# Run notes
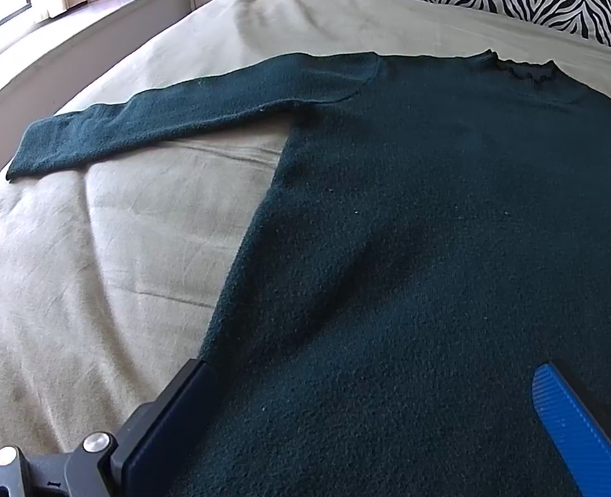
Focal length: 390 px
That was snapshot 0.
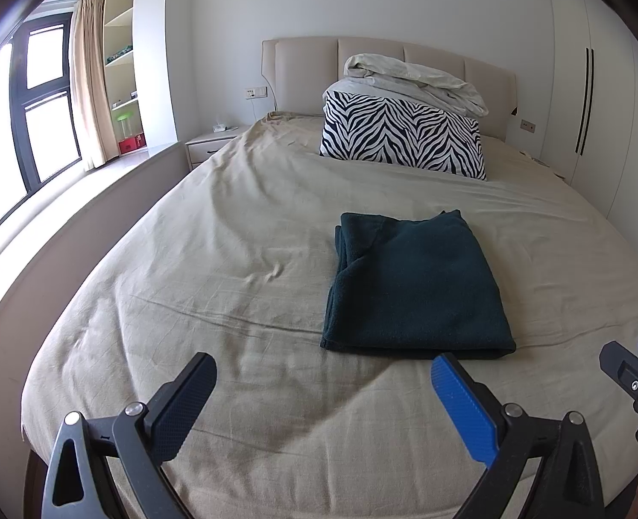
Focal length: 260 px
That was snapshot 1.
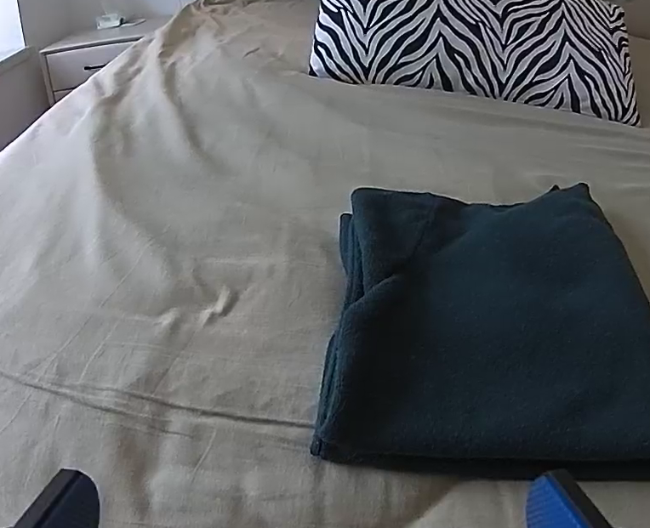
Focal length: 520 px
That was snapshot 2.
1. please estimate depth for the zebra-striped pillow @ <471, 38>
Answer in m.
0.796
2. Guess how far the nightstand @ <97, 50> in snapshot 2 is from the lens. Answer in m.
1.564
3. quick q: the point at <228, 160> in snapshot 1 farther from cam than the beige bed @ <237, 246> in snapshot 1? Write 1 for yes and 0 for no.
1
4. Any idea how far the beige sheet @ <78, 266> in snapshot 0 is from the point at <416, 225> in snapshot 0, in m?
0.227
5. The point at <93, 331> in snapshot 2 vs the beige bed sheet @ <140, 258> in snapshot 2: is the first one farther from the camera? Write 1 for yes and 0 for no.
0
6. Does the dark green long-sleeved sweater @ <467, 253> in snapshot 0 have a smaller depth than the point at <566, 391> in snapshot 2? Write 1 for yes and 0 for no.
1
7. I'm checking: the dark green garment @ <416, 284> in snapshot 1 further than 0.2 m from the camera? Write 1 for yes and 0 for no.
1
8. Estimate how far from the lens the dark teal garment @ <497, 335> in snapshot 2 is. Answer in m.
0.307
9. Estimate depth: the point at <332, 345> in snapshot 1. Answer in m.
0.271
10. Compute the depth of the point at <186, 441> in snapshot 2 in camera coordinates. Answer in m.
0.269
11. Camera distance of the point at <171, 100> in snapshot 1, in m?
1.395
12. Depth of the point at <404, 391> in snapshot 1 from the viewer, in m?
0.229
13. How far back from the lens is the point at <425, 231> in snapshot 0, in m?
0.231
